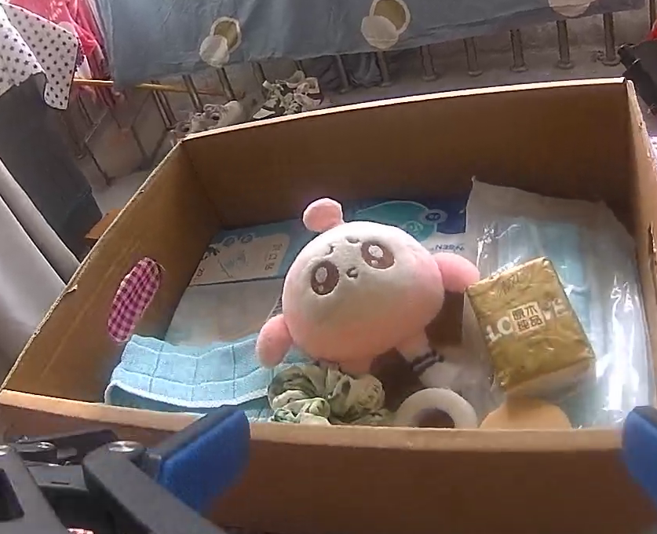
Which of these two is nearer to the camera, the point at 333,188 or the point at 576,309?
the point at 576,309

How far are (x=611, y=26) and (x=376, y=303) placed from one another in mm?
1700

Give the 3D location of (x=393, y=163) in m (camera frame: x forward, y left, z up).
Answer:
(0.481, -0.053, 0.086)

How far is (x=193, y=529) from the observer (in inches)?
2.88

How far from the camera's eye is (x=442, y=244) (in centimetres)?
42.7

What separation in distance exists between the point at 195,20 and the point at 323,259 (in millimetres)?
1921

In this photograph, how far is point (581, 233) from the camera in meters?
0.402

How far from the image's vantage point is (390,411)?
335mm

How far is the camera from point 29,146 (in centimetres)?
155.2

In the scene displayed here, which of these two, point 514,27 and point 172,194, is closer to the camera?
point 172,194

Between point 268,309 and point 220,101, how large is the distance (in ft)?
6.343

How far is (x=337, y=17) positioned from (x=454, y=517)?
177.9 cm

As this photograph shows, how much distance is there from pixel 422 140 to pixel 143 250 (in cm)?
24.8

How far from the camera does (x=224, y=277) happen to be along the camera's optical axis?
1.689 feet

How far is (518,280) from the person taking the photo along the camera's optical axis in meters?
0.335

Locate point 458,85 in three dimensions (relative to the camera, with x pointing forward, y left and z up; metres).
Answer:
(1.800, -0.403, 0.590)

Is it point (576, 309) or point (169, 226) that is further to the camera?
point (169, 226)

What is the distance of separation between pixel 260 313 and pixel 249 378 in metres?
0.094

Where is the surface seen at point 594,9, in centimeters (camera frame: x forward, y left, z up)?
(152.2, -77.2, 79.5)

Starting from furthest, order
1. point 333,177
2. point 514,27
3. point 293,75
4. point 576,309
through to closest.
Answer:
point 293,75 > point 514,27 > point 333,177 > point 576,309

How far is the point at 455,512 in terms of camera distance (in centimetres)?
23.4

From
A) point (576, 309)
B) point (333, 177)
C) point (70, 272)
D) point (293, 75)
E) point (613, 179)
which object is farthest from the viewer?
point (293, 75)

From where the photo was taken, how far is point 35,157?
5.158 feet
